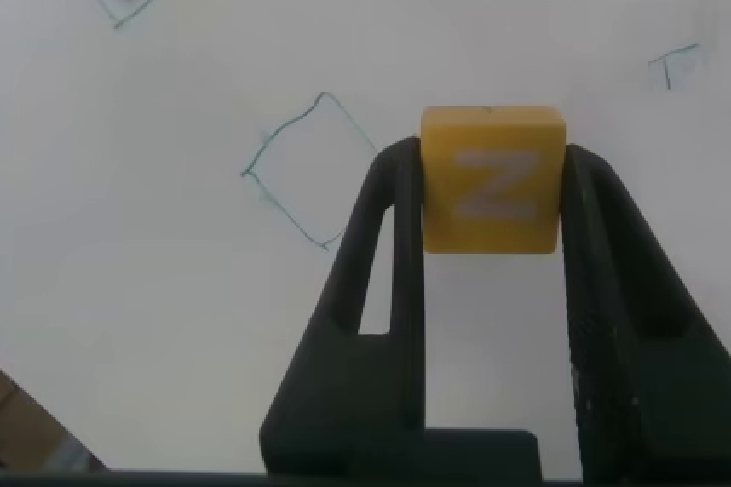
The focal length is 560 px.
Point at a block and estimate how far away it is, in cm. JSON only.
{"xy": [489, 145], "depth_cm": 11.5}
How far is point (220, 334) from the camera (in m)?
0.26
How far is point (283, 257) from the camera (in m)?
0.24
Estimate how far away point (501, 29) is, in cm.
19.5
